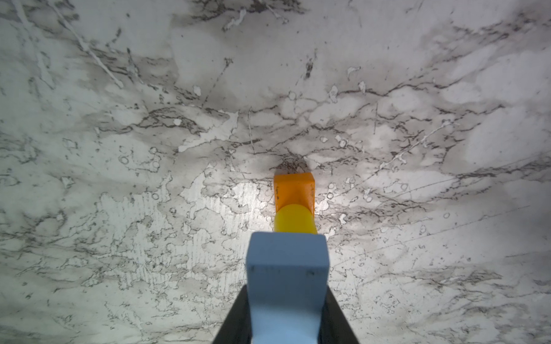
Question: Farther one, the spot at pixel (156, 285) or the spot at pixel (97, 93)? Answer in a sentence.
Answer: Of the spot at pixel (156, 285) and the spot at pixel (97, 93), the more remote from the camera is the spot at pixel (156, 285).

Question: Out of the spot at pixel (322, 286) and the spot at pixel (382, 338), which one is the farther away? Answer in a sentence.
Answer: Comparing the spot at pixel (382, 338) and the spot at pixel (322, 286), the more distant object is the spot at pixel (382, 338).

Question: What distance is the spot at pixel (478, 220) from the camera at, in cm? Answer in a sentence.
Answer: Along the camera's viewing axis, the spot at pixel (478, 220) is 17.7 cm out.

Question: Which is more close to camera, the spot at pixel (408, 274) or the spot at pixel (495, 315)? Answer in a sentence.
Answer: Of the spot at pixel (495, 315) and the spot at pixel (408, 274), the one nearer the lens is the spot at pixel (408, 274).

Question: Taking depth into account, what's the distance between the spot at pixel (97, 93) and the spot at pixel (408, 274), in cm? Answer in a sentence.
Answer: Measured point to point, the spot at pixel (97, 93) and the spot at pixel (408, 274) are 28.8 cm apart.

